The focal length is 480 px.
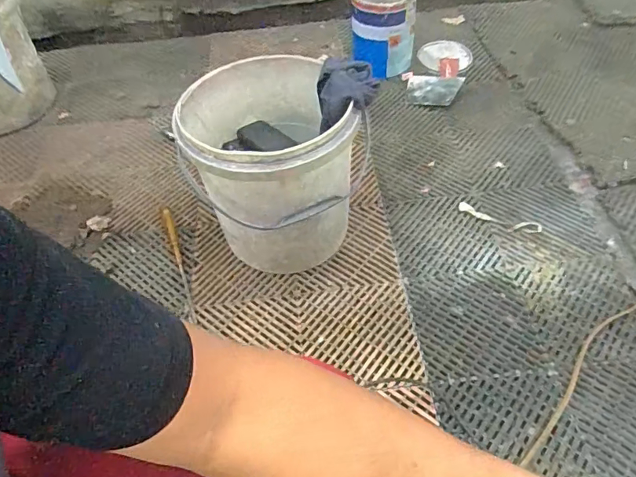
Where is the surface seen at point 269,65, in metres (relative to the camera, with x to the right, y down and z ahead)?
(-0.084, -0.302, 0.830)

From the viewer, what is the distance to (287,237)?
31.78 inches

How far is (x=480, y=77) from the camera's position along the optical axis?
1.250 meters

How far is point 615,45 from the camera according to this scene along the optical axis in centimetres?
126.7

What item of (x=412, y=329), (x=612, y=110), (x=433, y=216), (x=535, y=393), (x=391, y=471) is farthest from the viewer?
(x=612, y=110)

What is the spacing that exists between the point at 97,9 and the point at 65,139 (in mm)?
567

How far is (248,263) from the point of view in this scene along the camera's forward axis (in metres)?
0.899

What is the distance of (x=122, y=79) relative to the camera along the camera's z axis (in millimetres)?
1322

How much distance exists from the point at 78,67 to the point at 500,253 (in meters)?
1.214

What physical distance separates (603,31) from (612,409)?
1.066m

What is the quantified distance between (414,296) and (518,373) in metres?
0.213

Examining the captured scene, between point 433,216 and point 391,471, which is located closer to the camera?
point 391,471

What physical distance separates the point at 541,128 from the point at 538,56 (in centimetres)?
27.0

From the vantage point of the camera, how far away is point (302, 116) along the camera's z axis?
911mm

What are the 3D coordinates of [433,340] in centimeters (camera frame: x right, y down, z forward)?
(19.8, 17.5, 81.2)

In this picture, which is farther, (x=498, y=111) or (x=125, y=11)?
(x=125, y=11)

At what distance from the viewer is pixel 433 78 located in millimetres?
1229

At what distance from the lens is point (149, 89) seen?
132.2 cm

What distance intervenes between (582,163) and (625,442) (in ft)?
1.969

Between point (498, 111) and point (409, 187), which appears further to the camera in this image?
point (498, 111)

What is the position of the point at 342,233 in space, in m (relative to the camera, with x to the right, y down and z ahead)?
(0.048, -0.010, 0.915)

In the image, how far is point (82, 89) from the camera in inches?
52.01

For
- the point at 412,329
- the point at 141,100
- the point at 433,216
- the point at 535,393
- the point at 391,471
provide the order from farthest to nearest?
1. the point at 141,100
2. the point at 433,216
3. the point at 412,329
4. the point at 535,393
5. the point at 391,471
